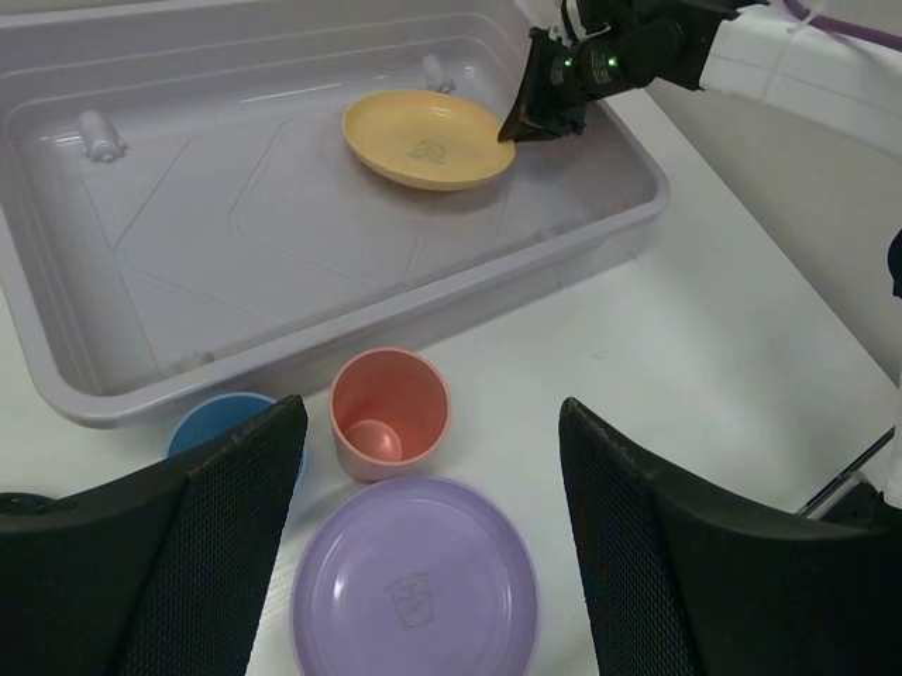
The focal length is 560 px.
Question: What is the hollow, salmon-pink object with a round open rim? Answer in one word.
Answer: Cup

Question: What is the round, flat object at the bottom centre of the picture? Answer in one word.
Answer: Plate

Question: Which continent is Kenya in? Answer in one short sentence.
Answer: Kenya is in Africa.

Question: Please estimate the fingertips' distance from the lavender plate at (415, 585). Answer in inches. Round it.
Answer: The gap is 14 inches.

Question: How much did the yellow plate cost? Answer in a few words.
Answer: Can't tell from the photo.

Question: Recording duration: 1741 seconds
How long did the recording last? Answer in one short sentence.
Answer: The recording lasted 1741 seconds.

